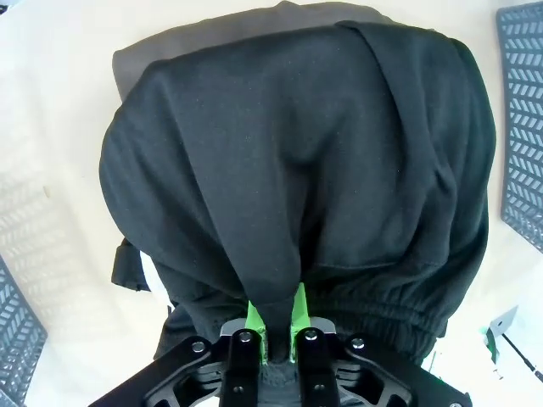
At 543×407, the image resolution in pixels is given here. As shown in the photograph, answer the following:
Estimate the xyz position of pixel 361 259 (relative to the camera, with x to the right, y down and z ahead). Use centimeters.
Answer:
(3.8, 2.2, 12.2)

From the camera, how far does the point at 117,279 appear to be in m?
0.192

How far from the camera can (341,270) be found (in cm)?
12.6

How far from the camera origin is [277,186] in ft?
0.356

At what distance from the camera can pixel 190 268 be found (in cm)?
12.0

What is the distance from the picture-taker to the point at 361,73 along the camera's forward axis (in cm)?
10.8

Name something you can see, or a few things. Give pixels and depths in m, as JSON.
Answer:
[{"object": "top black garment", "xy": [296, 169], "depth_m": 0.113}]

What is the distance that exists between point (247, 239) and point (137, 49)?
0.157m

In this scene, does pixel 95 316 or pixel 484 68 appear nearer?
pixel 484 68

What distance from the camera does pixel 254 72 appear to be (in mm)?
105

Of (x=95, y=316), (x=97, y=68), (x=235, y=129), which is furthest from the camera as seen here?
(x=95, y=316)

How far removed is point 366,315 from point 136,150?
122mm

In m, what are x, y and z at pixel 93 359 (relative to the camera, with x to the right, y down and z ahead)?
(-0.240, 0.209, 0.331)

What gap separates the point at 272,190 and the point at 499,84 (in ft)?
1.077

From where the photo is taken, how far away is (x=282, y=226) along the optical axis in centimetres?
11.1

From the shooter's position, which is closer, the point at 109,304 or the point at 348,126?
the point at 348,126

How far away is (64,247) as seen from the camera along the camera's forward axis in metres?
0.266

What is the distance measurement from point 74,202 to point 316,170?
0.802 feet
